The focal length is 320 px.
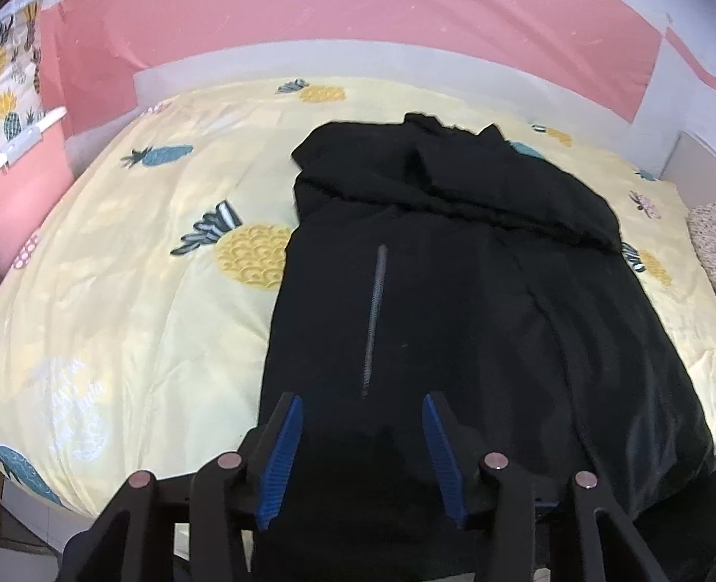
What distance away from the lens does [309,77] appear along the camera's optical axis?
711mm

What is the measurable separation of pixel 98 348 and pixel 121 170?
404 mm

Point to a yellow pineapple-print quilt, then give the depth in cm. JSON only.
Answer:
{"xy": [123, 283], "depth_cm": 27.1}

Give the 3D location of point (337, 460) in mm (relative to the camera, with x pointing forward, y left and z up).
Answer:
(172, 13, -102)

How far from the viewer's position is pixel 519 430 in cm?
18.1

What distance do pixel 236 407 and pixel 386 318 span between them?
5.16 inches

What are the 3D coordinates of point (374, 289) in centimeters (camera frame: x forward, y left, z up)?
(26.2, -1.4, 0.2)

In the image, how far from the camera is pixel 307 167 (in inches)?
13.81

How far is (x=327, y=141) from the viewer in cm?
40.4

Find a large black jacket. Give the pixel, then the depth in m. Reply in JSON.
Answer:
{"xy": [468, 323], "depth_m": 0.242}

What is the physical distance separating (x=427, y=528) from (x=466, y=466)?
118 mm

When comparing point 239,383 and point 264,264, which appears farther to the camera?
point 264,264

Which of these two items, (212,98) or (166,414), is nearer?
(166,414)

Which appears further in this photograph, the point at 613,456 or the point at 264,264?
the point at 264,264

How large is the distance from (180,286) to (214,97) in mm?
650

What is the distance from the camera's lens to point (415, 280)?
0.271 m

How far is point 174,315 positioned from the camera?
0.247 m

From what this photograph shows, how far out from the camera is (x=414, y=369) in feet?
0.709

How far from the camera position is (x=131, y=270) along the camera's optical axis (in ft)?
0.937
